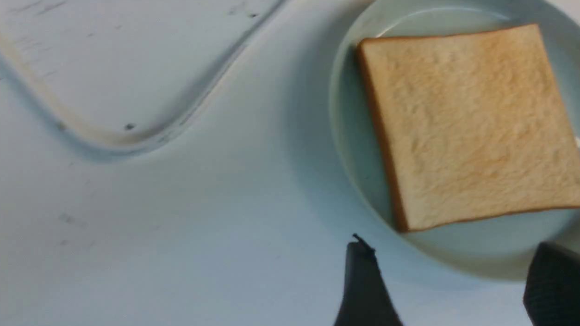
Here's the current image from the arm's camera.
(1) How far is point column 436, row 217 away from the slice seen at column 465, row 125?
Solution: 5.6 cm
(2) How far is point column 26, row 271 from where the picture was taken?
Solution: Its depth is about 21.4 cm.
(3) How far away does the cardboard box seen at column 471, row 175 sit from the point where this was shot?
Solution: I can't tell, because I don't see any cardboard box.
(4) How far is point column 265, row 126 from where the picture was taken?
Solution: 24.2 cm or so.
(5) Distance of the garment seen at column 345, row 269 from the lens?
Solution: No garment in view, so I can't say.
